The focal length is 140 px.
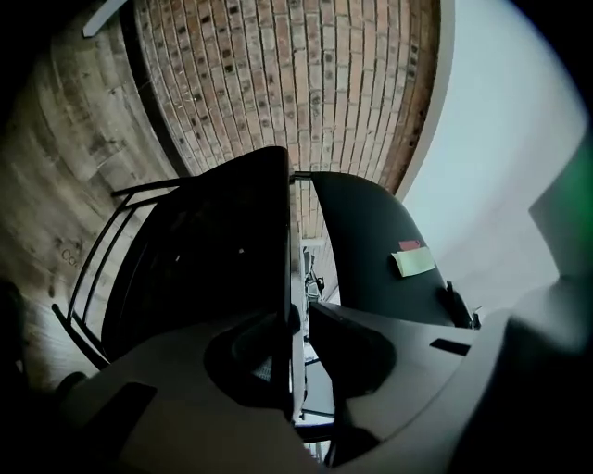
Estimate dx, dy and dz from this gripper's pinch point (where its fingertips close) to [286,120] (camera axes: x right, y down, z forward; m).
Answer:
(-0.049, -0.571, 0.417)

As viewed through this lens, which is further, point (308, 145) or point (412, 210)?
point (412, 210)

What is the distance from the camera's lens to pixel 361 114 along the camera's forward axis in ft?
1.619

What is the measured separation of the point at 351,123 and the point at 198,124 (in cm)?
72.8

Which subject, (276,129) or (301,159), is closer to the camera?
(276,129)

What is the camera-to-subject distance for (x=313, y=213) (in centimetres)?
101.2

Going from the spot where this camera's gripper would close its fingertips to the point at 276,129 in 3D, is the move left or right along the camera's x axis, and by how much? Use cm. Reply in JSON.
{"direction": "left", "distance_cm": 9.7}

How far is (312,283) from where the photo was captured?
3.814ft

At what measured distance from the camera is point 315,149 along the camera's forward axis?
644 mm

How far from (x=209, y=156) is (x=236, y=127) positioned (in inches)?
8.86

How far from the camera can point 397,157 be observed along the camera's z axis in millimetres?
656

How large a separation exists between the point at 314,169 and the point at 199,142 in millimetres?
632

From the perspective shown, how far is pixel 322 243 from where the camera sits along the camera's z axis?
1234 mm

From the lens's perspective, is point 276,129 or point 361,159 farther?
point 361,159

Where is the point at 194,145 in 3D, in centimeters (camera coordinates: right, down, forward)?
(-52.9, -46.7, 55.9)

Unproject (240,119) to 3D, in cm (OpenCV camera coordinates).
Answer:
(-25.0, -52.4, 50.3)

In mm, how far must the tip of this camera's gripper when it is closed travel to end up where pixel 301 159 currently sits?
733

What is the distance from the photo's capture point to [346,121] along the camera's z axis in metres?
0.528

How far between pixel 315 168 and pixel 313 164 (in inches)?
1.03

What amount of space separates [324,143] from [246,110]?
395 millimetres

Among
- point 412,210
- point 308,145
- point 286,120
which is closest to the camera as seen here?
point 286,120

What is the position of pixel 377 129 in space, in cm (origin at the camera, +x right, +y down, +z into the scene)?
(40.9, -53.3, 54.2)

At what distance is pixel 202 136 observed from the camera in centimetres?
53.1

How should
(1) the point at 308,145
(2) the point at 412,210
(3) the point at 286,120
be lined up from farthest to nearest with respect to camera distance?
1. (2) the point at 412,210
2. (1) the point at 308,145
3. (3) the point at 286,120

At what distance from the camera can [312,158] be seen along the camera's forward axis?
684mm

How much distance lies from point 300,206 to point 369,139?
1.919ft
